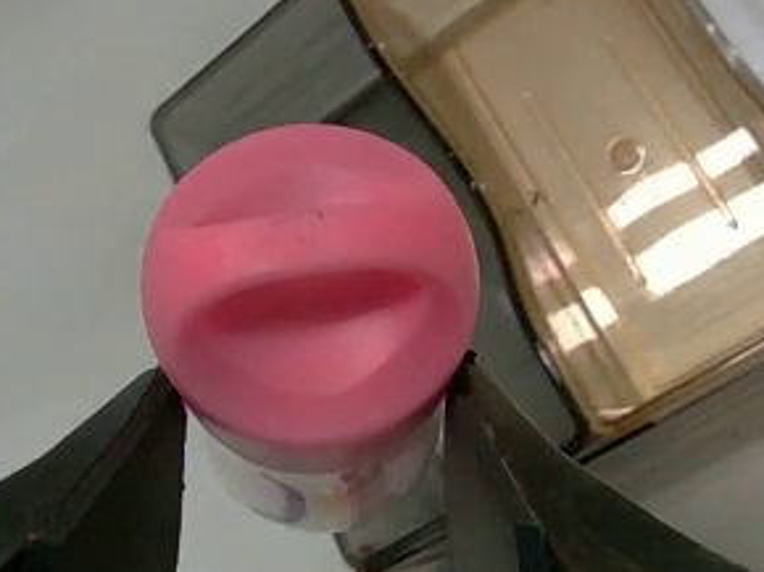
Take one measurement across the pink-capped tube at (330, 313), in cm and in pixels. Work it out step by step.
True size ≈ 4.1 cm
Opposite edges: (184, 396), (471, 234)
Apparent size = √((471 - 184)² + (396 - 234)²) = 330 px
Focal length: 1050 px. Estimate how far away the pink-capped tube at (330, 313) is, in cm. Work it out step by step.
Distance from the camera = focal length · true size / apparent size = 1050 · 4.1 / 330 = 13.0 cm
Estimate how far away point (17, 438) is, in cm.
42.4
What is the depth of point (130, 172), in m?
0.421
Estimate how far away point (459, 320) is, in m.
0.131
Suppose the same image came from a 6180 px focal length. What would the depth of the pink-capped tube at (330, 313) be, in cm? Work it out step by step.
Distance from the camera = focal length · true size / apparent size = 6180 · 4.1 / 330 = 76.8 cm
